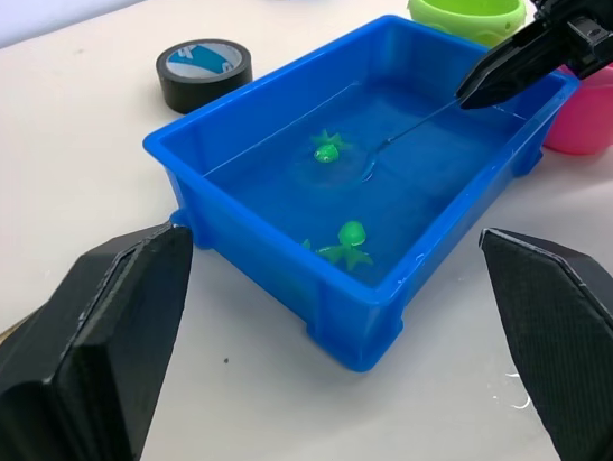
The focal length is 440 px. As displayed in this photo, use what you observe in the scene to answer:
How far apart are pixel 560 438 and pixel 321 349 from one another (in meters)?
0.20

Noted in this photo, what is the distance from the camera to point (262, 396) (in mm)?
248

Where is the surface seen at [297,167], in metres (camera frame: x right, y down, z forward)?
(-0.007, -0.051, 0.356)

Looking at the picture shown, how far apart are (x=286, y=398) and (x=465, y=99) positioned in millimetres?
219

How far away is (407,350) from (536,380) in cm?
19.2

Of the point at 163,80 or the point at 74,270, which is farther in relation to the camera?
the point at 163,80

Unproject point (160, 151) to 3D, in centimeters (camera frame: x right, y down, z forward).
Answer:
(-8.7, -4.7, 26.5)

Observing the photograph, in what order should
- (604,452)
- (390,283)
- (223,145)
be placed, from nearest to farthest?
(604,452), (390,283), (223,145)

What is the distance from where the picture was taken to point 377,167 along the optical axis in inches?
14.08

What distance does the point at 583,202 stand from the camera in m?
0.36

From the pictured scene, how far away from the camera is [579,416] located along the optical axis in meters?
0.07

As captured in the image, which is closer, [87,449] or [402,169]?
[87,449]

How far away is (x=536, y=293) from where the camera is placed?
78 mm

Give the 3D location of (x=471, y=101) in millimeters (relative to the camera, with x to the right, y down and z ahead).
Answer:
(110, -86, 286)

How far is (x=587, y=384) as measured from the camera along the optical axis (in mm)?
65

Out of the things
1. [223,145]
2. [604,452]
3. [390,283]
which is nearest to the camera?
[604,452]

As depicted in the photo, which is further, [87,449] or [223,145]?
[223,145]

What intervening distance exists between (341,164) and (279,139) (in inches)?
2.35

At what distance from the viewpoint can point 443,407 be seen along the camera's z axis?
24.2cm

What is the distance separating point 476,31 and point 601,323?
16.09 inches

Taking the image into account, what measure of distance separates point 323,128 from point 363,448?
10.26 inches

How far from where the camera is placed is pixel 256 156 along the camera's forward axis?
1.192 ft

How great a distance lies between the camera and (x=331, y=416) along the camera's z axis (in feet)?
0.79
